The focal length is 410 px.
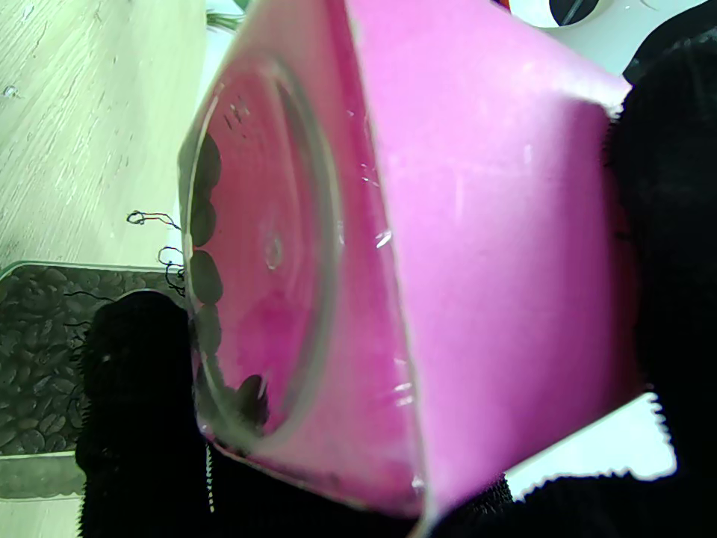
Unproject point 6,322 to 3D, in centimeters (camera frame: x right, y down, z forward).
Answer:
(-15.0, 2.3, 17.3)

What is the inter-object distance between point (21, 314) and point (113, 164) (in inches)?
8.59

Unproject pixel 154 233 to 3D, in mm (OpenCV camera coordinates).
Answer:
(-253, -44, 507)

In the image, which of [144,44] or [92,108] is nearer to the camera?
[92,108]

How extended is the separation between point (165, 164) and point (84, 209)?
26.8 cm

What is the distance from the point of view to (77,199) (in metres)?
0.288

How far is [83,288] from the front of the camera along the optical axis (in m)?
0.193

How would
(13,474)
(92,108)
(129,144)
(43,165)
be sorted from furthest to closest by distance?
(129,144), (92,108), (43,165), (13,474)

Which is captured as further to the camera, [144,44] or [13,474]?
[144,44]

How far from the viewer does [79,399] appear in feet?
0.576

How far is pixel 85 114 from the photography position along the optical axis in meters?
0.291

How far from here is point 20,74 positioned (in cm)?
20.9

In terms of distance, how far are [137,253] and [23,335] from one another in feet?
0.939

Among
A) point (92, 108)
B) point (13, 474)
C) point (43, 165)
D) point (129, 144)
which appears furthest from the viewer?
point (129, 144)

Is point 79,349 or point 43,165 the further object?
point 43,165

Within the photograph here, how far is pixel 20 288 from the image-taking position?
0.185 m

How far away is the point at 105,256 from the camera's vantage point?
351mm

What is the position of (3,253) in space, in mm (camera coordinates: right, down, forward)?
(-180, -8, 206)

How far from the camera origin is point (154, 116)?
18.89 inches

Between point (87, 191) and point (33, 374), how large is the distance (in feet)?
0.593

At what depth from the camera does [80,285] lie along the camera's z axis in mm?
194

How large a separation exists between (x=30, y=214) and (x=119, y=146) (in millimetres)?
160

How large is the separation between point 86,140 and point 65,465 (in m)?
0.227
